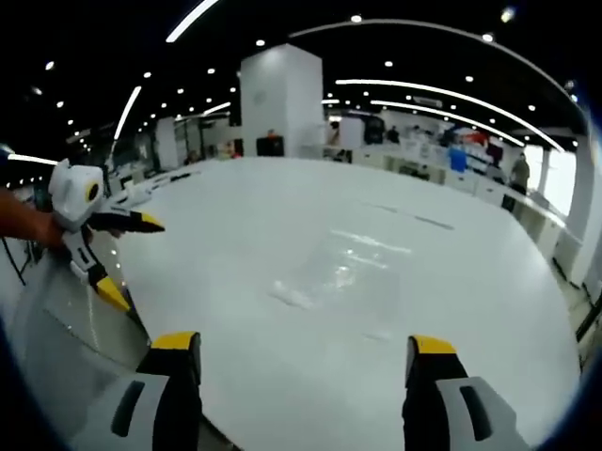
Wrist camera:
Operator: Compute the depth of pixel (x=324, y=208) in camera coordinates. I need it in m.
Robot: approximately 0.509 m
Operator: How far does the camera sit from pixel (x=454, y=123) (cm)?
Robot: approximately 363.1 cm
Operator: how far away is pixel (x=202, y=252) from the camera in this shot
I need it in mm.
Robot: approximately 336 mm
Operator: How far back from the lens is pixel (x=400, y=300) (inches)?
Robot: approximately 9.4 in
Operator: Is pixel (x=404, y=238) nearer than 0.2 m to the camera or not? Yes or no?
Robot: no
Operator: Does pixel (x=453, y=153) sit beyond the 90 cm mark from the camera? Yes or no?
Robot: yes
